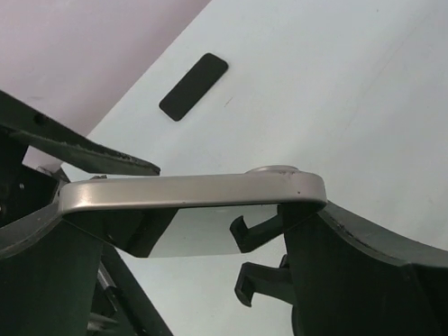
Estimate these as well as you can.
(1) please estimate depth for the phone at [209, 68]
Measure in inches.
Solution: 26.8
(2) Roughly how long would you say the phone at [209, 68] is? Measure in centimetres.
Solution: 14.9
